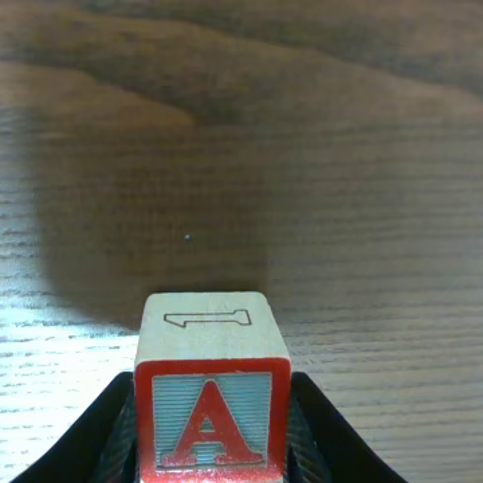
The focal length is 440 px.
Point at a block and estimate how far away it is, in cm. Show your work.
Position in the image: (212, 366)
Edge pixels: (134, 387), (289, 387)
Span in the image = 289 - 134 = 155 px
Actual span ≈ 2.7 cm
Depth = focal length · actual span / span in the image = 440 · 2.7 / 155 = 7.7 cm
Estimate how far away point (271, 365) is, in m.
0.076
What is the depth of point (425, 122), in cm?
10.3
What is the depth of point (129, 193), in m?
0.102
